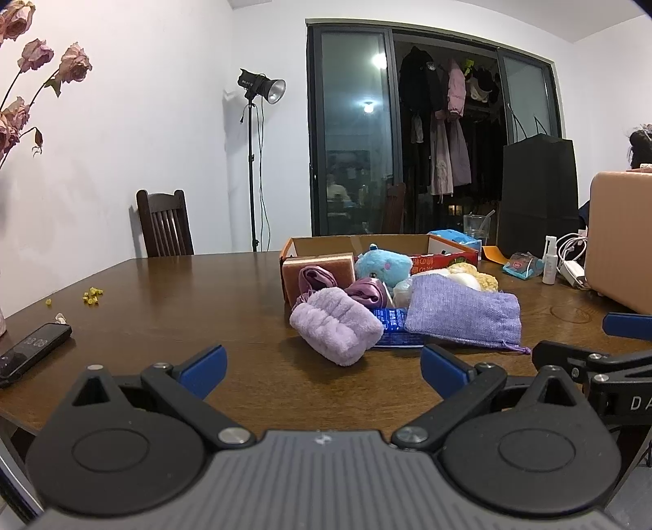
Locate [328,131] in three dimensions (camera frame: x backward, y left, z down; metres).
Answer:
(-2.055, -0.025, -1.024)

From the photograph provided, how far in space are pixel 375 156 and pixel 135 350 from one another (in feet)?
7.052

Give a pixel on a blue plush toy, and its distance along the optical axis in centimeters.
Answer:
(381, 265), 40.7 centimeters

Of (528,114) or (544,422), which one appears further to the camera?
(528,114)

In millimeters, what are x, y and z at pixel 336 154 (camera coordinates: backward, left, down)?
(-2111, -81, -860)

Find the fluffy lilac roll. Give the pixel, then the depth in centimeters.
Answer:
(336, 326), 27.8 centimeters

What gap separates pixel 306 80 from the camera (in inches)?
72.57

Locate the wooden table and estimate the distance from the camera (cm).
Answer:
(196, 294), 51.9 cm

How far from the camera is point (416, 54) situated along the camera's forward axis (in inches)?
91.59

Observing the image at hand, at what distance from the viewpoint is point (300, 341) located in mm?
339

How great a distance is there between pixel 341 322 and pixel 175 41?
1504 mm

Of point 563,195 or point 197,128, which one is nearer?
point 563,195

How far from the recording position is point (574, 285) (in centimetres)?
45.8

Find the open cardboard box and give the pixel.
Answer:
[359, 245]

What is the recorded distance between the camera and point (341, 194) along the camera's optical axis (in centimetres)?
219.9

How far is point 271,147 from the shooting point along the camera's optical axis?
193.9 centimetres

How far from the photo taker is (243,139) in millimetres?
1923

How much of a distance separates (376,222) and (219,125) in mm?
1349

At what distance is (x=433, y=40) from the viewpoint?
6.349ft

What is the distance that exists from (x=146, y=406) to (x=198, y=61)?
5.960 feet

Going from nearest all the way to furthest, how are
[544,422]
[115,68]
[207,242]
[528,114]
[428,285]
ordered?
[544,422], [428,285], [115,68], [207,242], [528,114]
